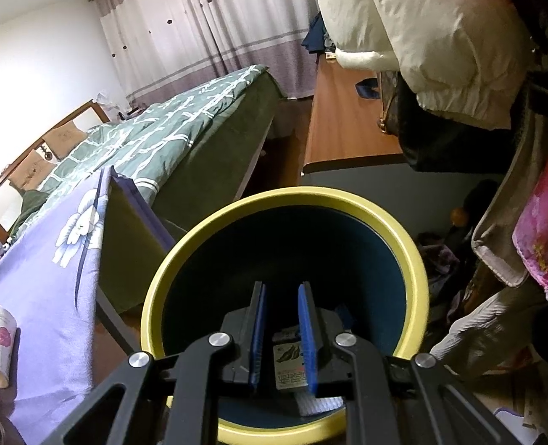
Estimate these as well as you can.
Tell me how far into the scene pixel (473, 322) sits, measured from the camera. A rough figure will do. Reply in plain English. About 0.24 m from the camera.
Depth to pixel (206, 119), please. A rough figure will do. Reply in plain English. Roughly 1.11 m from the viewpoint.
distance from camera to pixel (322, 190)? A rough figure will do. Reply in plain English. 0.25 m, roughly.
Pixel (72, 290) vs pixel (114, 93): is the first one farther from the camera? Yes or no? No.
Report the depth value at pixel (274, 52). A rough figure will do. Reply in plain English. It's 2.37 m away.
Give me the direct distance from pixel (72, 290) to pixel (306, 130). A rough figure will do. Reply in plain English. I get 2.15 m.
